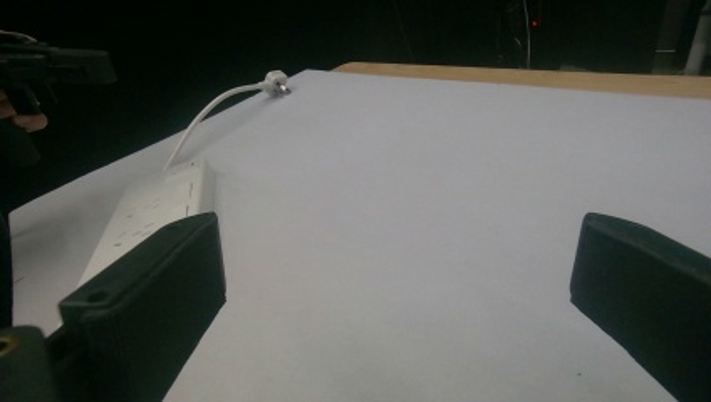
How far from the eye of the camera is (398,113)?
43.7 cm

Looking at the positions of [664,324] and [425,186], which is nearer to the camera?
[664,324]

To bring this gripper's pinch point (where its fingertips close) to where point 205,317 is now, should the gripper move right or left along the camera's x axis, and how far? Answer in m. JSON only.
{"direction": "left", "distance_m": 0.041}

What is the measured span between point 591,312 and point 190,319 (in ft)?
0.295

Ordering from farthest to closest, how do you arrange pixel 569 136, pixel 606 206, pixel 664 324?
pixel 569 136 → pixel 606 206 → pixel 664 324

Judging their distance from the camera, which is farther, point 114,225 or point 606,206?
point 114,225

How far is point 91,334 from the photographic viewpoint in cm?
5.3

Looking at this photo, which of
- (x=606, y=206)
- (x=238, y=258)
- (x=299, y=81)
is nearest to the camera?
(x=606, y=206)

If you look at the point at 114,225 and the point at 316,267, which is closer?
the point at 316,267

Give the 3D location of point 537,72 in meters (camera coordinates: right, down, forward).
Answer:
(0.242, -0.170, 0.481)

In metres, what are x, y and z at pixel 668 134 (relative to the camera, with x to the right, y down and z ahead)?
(0.246, -0.052, 0.284)

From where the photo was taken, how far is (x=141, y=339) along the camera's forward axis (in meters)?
0.060

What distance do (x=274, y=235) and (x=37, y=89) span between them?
0.815ft

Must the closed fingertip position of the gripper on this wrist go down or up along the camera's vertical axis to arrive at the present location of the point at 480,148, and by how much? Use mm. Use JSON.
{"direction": "up", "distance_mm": 54}

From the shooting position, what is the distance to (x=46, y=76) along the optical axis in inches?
11.83

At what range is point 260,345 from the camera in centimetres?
20.8

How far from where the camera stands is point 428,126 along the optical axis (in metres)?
0.390

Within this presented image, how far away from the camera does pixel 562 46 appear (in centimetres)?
176.4

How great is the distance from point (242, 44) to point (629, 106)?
693 mm

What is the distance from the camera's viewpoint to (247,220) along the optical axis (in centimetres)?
32.0

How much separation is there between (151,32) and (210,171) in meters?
0.394

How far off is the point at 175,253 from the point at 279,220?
24.1 cm

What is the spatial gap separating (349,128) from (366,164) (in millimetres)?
98

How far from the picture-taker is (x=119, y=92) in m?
0.606

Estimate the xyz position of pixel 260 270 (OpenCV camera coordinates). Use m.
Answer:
(-0.068, 0.050, 0.262)

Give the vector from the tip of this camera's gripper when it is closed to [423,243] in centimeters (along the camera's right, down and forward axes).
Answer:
(3.7, 2.3, 13.4)

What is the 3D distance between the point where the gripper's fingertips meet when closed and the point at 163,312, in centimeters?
6.5
